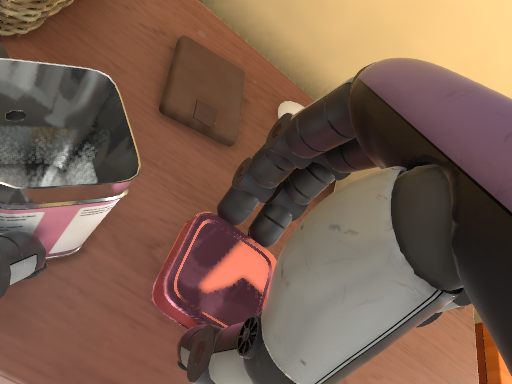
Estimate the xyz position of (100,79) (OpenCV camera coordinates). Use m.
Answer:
(-0.091, -0.066, 0.249)

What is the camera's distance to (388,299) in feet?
0.417

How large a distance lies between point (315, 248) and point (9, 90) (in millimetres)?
197

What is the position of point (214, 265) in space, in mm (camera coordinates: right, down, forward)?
(-28, 49, 288)

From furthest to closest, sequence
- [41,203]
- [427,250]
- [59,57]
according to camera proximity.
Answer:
[59,57]
[41,203]
[427,250]

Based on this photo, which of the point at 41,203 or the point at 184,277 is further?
the point at 184,277

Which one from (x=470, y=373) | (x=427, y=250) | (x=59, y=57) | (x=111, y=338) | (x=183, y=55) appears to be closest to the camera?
(x=427, y=250)

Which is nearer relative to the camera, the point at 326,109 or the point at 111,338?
the point at 326,109

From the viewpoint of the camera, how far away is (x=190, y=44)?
1.491 ft

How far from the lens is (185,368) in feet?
0.823

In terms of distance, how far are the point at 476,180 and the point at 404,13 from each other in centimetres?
46.3

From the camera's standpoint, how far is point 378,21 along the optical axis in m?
0.520

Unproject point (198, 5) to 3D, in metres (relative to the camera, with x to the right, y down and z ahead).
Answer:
(-0.071, -0.229, 0.525)

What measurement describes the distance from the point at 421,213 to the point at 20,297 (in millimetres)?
256

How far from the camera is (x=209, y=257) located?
0.288 metres

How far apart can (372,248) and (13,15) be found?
1.073ft

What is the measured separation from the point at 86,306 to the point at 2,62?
0.164 meters

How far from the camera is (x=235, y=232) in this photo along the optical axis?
0.309 metres

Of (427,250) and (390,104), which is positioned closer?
(427,250)

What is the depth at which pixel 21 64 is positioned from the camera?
0.724 feet

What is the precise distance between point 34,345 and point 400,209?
0.805ft

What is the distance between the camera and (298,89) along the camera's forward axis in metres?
0.574

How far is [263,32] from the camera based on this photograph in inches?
22.47
